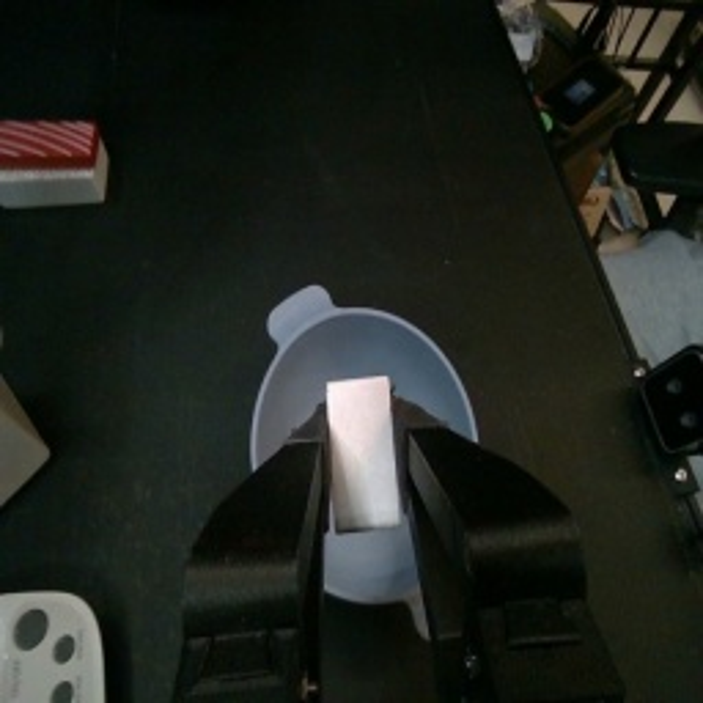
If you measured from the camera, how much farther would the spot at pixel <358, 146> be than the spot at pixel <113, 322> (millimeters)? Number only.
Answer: 80
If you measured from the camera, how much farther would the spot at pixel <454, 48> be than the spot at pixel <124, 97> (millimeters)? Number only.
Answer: 67
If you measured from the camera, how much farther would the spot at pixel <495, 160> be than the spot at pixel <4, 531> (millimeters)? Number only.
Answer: 143
